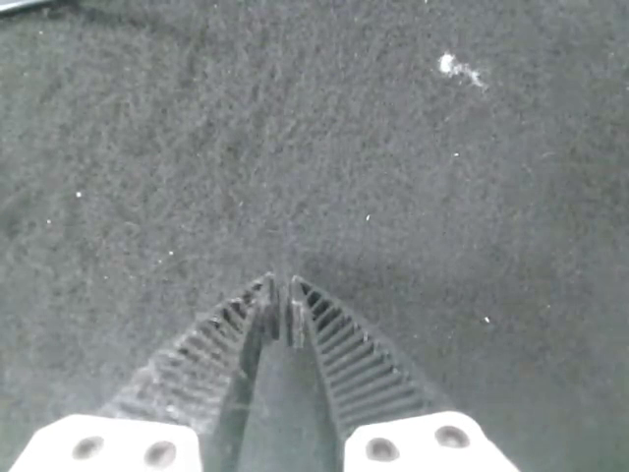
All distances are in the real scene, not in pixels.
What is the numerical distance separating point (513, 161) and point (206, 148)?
0.10m

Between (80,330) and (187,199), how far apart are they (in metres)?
0.05

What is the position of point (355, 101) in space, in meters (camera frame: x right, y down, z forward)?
(0.015, -0.040, 0.140)

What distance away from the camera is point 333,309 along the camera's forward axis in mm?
111

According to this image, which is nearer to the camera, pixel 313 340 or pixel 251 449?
pixel 313 340

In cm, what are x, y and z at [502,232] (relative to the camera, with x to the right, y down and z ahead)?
(6.0, 0.1, 14.0)

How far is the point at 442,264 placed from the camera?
0.14m

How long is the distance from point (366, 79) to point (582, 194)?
0.08 metres

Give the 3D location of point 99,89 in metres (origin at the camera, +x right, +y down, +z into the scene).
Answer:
(-0.065, -0.043, 0.139)

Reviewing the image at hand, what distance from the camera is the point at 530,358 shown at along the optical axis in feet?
0.44

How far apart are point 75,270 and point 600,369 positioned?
160 mm

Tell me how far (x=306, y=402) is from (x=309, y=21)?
117 millimetres

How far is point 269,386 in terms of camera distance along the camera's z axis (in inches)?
5.17

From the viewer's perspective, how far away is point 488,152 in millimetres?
140

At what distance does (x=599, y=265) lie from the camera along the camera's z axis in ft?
0.46

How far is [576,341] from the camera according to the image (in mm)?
138

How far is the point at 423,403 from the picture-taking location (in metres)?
0.09

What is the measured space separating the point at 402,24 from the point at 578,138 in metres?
0.07

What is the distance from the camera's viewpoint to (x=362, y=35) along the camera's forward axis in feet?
0.46

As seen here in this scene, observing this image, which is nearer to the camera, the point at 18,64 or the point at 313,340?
the point at 313,340
